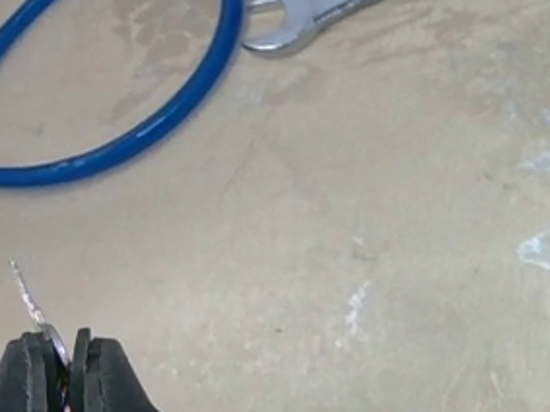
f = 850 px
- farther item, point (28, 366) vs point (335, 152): Point (335, 152)
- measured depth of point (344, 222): 0.394 meters
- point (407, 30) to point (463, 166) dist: 0.082 meters
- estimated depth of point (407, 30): 0.427 meters
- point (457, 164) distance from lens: 0.385 meters
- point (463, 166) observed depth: 0.384 meters
